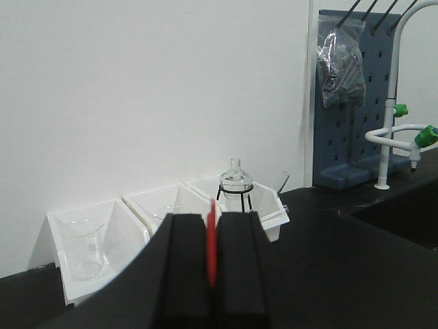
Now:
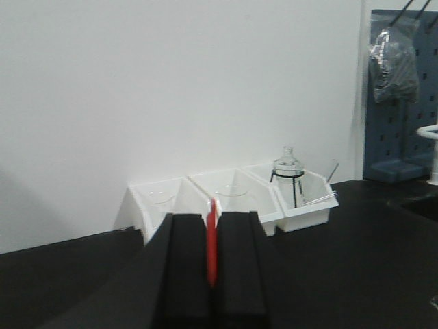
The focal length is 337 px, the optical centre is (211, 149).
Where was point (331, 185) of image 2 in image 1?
[281, 197]
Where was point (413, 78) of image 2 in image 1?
[359, 81]
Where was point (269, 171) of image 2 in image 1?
[215, 186]
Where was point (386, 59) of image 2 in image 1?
[334, 61]
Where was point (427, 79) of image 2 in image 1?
[372, 81]
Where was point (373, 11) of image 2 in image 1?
[320, 12]
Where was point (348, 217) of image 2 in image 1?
[300, 233]
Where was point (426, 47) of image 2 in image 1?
[371, 49]
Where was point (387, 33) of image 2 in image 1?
[334, 35]
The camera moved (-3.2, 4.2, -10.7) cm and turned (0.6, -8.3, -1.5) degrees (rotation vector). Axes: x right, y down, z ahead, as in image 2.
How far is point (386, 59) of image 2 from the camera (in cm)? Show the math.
In image 1: (334, 61)
Lens distortion: small
Corrected for the turn = (334, 61) rotated by (-0.6, 8.3, 1.5) degrees = (395, 63)
Parallax in x = 395 - 386 = 9 px, too small to triangulate
Estimated depth ≈ 103.2 cm
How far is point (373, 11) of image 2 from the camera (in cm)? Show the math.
In image 1: (320, 12)
Lens distortion: small
Corrected for the turn = (320, 12) rotated by (-0.6, 8.3, 1.5) degrees = (380, 12)
Parallax in x = 380 - 373 = 7 px, too small to triangulate
Estimated depth ≈ 104.1 cm
